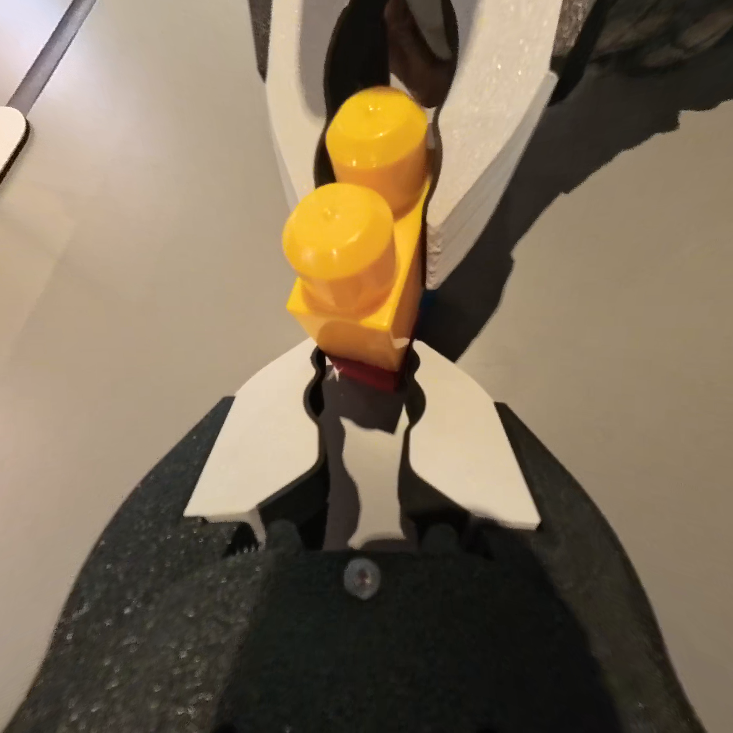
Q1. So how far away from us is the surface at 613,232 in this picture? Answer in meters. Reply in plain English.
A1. It's 0.168 m away.

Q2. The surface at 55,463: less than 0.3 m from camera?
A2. Yep.

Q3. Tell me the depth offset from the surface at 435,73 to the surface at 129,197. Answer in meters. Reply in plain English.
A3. By about 0.084 m.

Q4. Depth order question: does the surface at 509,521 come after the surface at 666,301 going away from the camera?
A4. Nope.

